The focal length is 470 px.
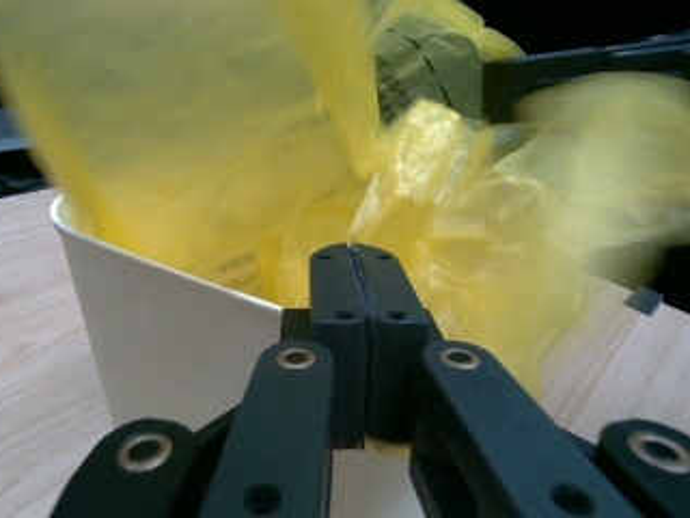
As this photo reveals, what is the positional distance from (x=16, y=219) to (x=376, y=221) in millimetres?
417

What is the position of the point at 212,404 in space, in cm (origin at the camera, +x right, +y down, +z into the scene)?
(-4.4, 4.9, 15.3)

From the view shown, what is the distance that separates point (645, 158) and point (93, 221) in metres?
0.17

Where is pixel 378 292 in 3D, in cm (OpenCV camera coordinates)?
(0.6, 0.6, 9.0)

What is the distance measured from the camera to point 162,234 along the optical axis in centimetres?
16.3

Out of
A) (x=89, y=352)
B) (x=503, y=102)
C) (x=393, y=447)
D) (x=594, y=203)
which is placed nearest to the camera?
(x=393, y=447)

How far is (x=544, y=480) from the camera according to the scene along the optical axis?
0.168ft

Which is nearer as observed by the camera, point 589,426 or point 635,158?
point 635,158

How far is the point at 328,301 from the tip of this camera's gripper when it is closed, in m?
0.03

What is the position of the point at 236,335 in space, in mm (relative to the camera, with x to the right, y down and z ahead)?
(-28, 19, 116)

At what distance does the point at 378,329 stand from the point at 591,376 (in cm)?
31.5

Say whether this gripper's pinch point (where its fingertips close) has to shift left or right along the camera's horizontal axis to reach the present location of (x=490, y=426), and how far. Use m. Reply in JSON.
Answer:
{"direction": "right", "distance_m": 0.018}

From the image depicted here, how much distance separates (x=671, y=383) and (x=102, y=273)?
1.236 feet

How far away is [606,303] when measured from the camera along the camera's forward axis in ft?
1.40

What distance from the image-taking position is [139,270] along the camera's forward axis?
0.12 m

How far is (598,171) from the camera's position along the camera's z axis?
0.455ft

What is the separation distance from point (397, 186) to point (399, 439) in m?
0.08

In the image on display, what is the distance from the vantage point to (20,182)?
1.83 m

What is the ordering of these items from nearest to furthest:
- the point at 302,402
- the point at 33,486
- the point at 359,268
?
the point at 302,402 < the point at 359,268 < the point at 33,486

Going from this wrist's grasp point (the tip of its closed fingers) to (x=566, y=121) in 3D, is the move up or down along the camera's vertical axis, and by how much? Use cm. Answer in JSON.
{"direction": "up", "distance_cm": 5.4}

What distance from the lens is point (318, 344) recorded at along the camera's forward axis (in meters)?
0.08

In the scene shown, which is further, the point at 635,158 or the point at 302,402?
the point at 635,158

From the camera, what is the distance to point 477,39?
0.592 feet

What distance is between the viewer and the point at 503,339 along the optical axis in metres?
0.13

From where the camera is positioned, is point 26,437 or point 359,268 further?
point 26,437

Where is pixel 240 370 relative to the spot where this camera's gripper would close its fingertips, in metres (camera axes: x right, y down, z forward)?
(-0.028, 0.023, 0.012)
